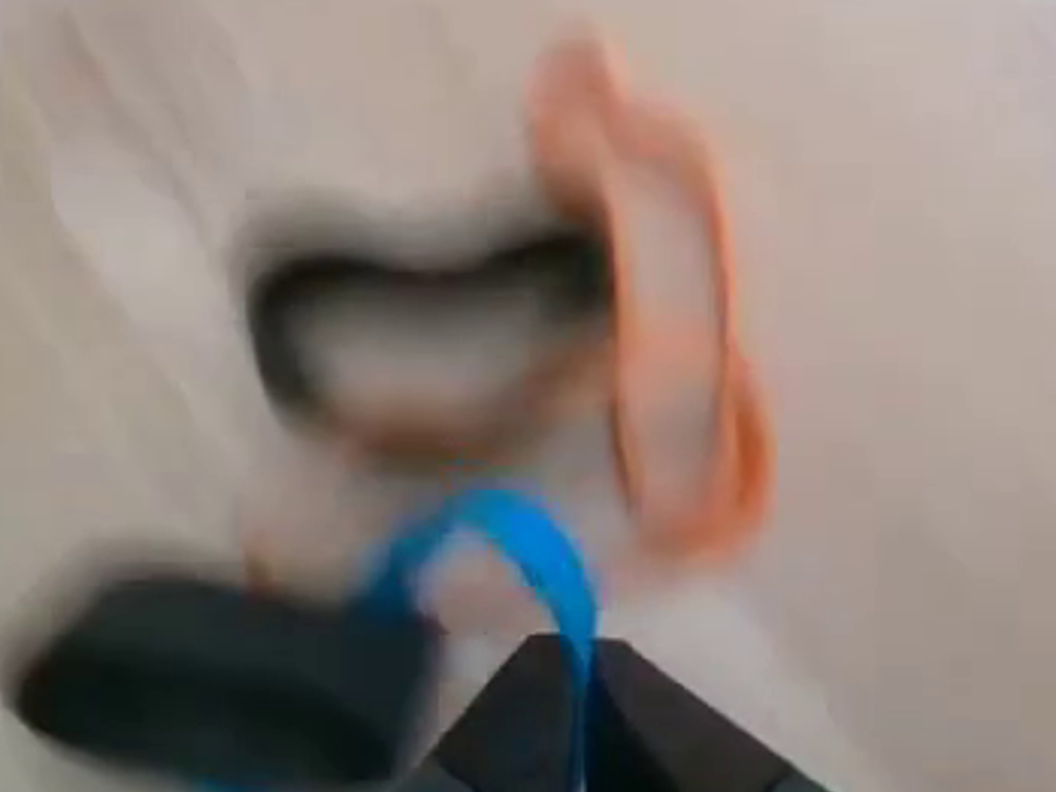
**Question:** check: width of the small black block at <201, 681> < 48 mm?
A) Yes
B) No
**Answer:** A

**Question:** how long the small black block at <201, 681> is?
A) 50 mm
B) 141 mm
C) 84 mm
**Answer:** A

